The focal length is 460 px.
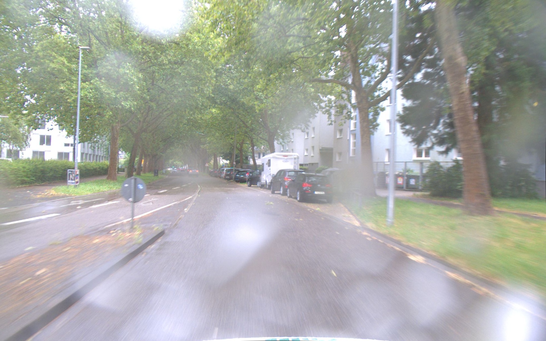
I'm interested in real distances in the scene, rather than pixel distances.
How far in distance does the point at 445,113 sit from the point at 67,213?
2360cm

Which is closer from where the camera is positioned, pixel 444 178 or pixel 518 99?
pixel 518 99

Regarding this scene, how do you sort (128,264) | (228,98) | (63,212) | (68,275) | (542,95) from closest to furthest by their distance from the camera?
(68,275)
(128,264)
(63,212)
(542,95)
(228,98)

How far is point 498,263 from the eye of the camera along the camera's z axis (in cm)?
640

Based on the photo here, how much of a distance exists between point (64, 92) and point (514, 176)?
31080 millimetres

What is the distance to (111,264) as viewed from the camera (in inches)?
264

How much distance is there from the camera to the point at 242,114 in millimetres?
52887

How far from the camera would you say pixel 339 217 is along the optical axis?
14602mm

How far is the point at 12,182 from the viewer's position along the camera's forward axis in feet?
96.1

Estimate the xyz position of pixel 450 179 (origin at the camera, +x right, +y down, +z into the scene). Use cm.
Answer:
(911, 57, 2414)

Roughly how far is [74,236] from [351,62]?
17.4 meters

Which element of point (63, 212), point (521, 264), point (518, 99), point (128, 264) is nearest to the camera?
point (521, 264)

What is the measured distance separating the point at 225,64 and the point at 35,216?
1055cm

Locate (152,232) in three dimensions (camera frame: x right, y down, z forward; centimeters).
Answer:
(-271, 134, 996)

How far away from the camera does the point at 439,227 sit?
36.6 ft

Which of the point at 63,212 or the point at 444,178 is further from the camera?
the point at 444,178

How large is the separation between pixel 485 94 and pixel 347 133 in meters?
32.4

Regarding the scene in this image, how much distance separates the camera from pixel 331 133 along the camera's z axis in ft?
221

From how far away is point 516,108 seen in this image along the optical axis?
864 inches

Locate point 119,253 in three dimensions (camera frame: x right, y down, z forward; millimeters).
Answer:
(-2560, 1324, 7444)

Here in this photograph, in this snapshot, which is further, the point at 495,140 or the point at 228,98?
the point at 228,98

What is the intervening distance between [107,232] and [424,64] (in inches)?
861

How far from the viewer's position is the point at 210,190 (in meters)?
29.5
